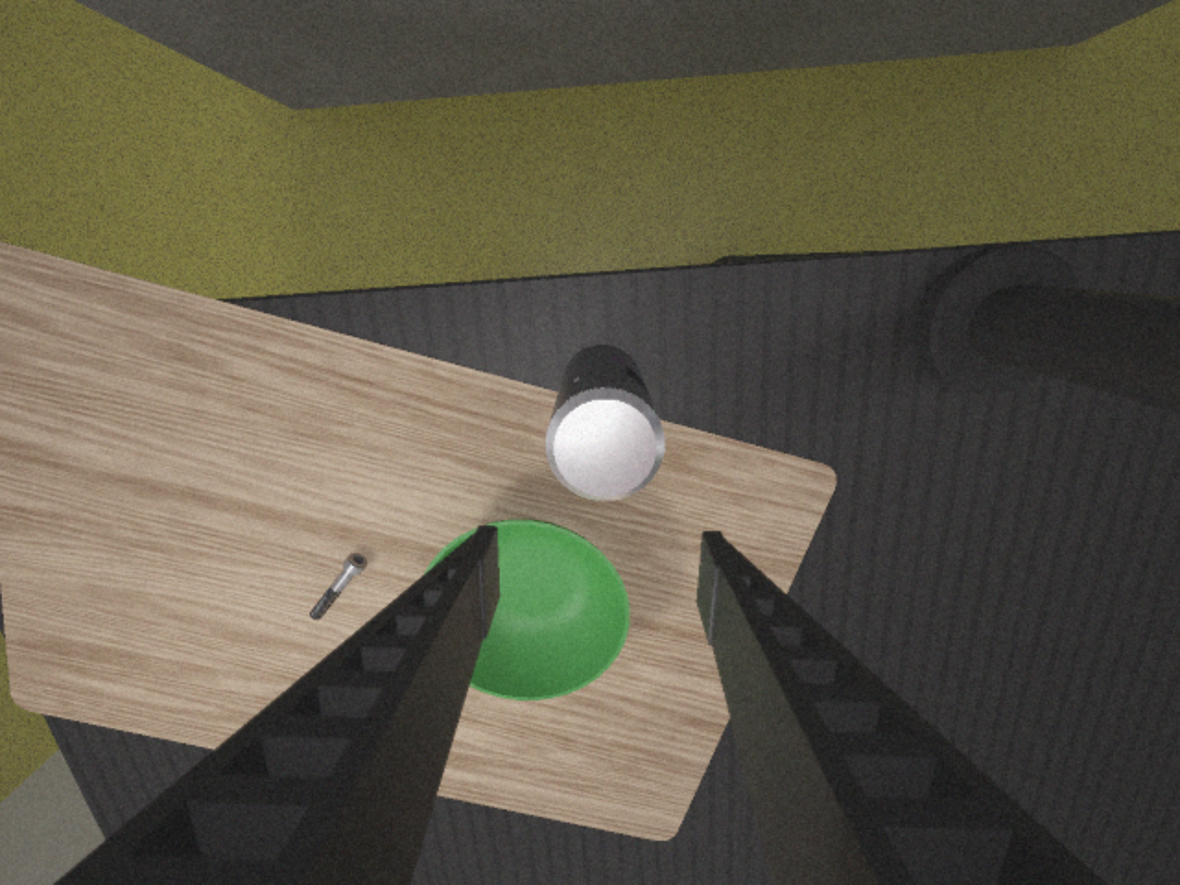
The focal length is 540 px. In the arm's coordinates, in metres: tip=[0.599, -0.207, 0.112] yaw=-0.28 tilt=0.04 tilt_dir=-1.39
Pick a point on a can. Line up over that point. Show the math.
Can: pixel (603, 426)
Going straight down, the gripper lands at: (597, 438)
Offset right in the image ≈ 0.003 m
Offset up in the image ≈ 0.005 m
Image right, in the arm's axes = (cos(yaw), sin(yaw)) = (cos(-0.28), sin(-0.28)) = (0.961, -0.276)
Image up, in the arm's axes = (-sin(yaw), cos(yaw)) = (0.276, 0.961)
Move = offset right · image right + offset up · image up = 0.003 · (0.961, -0.276) + 0.005 · (0.276, 0.961) = (0.004, 0.004) m
Goal = tip + move = (0.599, -0.207) + (0.004, 0.004) = (0.603, -0.203) m
Distance to move = √(0.004² + 0.004²) = 0.006 m
Already lined up (within 0.02 m)? 0.006 < 0.02, so yes
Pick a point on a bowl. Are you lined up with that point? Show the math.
Bowl: pixel (548, 613)
Going straight down, the gripper lands at: (597, 438)
Offset right in the image ≈ -0.035 m
Offset up in the image ≈ -0.186 m
Image right, in the arm's axes = (cos(yaw), sin(yaw)) = (cos(-0.28), sin(-0.28)) = (0.961, -0.276)
Image up, in the arm's axes = (-sin(yaw), cos(yaw)) = (0.276, 0.961)
Move = offset right · image right + offset up · image up = -0.035 · (0.961, -0.276) + (-0.186) · (0.276, 0.961) = (-0.085, -0.169) m
Goal = tip + move = (0.599, -0.207) + (-0.085, -0.169) = (0.514, -0.376) m
Distance to move = √((-0.085)² + (-0.169)²) = 0.189 m
Lined up (within 0.02 m)? 0.189 ≥ 0.02, so no
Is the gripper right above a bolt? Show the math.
Bolt: pixel (340, 583)
Going straight down, the gripper lands at: (597, 438)
Offset right in the image ≈ -0.188 m
Offset up in the image ≈ -0.156 m
Image right, in the arm's axes = (cos(yaw), sin(yaw)) = (cos(-0.28), sin(-0.28)) = (0.961, -0.276)
Image up, in the arm's axes = (-sin(yaw), cos(yaw)) = (0.276, 0.961)
Move = offset right · image right + offset up · image up = -0.188 · (0.961, -0.276) + (-0.156) · (0.276, 0.961) = (-0.224, -0.098) m
Goal = tip + move = (0.599, -0.207) + (-0.224, -0.098) = (0.375, -0.305) m
Distance to move = √((-0.224)² + (-0.098)²) = 0.244 m
Lined up (within 0.02 m)? 0.244 ≥ 0.02, so no
